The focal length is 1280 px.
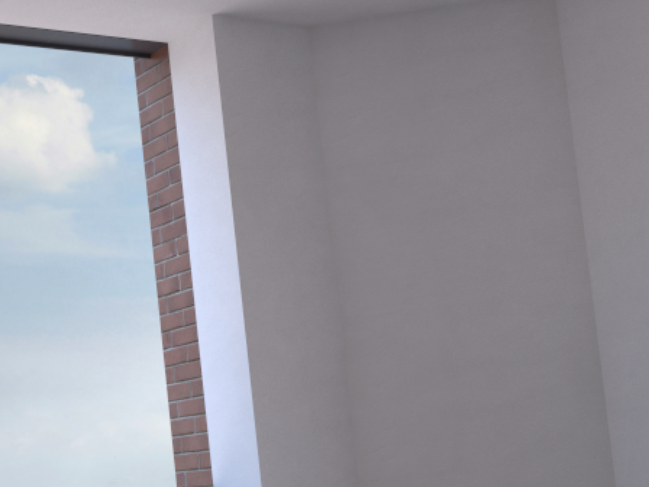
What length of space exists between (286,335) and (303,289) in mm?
206

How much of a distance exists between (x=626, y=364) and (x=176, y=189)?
75.5 inches

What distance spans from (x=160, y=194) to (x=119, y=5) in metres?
0.86

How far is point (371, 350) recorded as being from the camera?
5.06m

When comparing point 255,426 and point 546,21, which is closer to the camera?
point 255,426

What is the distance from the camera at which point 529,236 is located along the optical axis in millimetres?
5010

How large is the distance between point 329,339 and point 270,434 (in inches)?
18.6

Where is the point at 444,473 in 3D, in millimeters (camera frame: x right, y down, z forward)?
(466, 894, 4941)

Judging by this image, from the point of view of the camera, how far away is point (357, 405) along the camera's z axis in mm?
5036

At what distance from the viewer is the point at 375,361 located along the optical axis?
505 cm

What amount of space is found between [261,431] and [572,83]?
181 cm

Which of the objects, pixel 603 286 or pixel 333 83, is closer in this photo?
pixel 603 286

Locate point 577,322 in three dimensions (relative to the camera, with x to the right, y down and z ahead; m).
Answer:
(0.98, 0.31, 4.94)

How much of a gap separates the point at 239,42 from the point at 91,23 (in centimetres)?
56

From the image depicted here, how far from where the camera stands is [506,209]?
16.5ft

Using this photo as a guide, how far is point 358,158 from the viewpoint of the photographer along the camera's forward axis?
17.0 feet

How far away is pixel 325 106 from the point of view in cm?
522

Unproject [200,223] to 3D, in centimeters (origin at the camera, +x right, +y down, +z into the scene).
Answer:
(-48, -7, 509)

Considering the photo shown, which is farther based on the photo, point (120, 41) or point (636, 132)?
point (120, 41)

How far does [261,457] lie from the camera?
4.76 metres

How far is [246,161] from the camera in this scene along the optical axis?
4.98 meters
